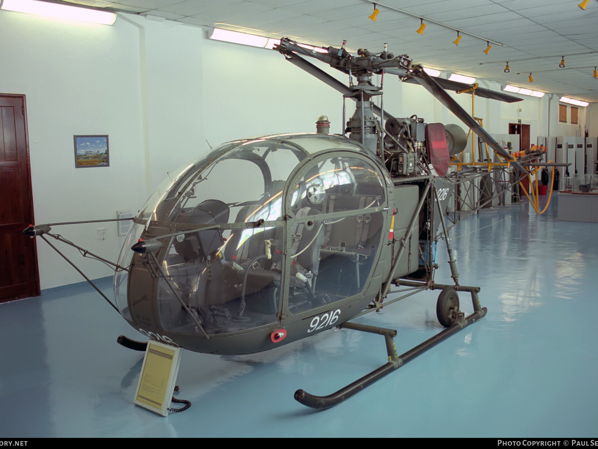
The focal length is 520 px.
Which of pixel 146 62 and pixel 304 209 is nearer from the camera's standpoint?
pixel 304 209

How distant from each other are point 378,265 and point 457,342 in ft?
3.54

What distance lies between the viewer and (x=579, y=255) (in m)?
7.41

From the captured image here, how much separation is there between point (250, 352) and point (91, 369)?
1452mm

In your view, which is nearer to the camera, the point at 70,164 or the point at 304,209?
the point at 304,209

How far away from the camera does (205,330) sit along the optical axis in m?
2.84

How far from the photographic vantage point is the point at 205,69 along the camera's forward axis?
24.4 feet

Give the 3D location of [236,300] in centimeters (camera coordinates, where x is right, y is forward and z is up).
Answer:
(-36, 297, -43)

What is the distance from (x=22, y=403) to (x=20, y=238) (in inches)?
115

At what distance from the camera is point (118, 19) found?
634cm

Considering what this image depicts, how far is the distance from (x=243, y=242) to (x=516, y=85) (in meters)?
14.2

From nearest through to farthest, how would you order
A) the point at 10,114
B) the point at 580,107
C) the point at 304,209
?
1. the point at 304,209
2. the point at 10,114
3. the point at 580,107

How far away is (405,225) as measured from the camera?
4.12 meters

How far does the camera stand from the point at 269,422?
2.97 m

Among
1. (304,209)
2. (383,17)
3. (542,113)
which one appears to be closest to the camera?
(304,209)

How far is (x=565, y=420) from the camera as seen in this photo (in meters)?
2.92

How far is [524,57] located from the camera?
1027 cm

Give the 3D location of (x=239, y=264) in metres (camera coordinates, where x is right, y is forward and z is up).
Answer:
(-0.34, 2.98, -0.23)

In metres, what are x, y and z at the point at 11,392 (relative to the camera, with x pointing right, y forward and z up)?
(-1.89, 3.40, -1.10)

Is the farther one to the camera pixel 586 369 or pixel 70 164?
pixel 70 164

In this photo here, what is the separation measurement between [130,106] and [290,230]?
4373 millimetres

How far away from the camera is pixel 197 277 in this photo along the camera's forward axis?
9.35ft

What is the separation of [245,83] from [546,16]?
14.1 feet
